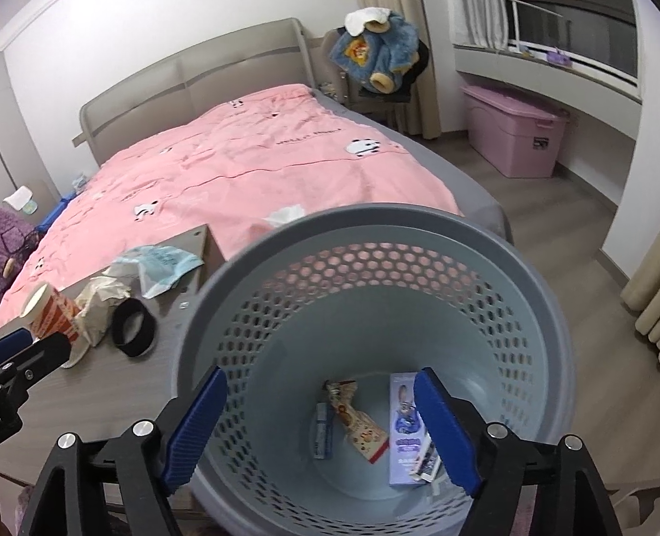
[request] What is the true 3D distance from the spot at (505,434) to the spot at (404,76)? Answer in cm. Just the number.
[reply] 153.3
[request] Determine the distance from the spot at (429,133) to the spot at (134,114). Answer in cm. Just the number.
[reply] 218.5
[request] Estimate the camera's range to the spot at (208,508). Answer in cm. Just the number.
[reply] 9.8
